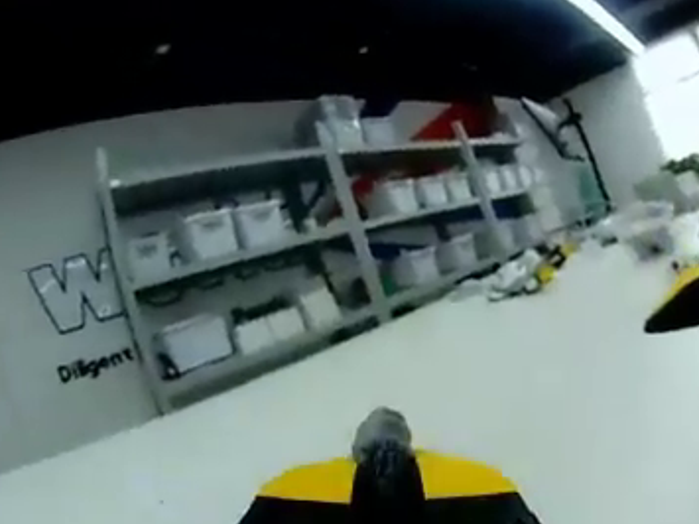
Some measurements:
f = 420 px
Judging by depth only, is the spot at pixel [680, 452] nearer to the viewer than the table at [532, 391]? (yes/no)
Yes.
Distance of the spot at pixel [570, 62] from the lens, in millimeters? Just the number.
4393
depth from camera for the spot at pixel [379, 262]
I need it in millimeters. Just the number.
3490
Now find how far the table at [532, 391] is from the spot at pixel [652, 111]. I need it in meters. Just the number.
5.619
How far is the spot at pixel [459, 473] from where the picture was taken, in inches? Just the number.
3.4
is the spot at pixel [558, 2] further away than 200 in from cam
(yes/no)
No.
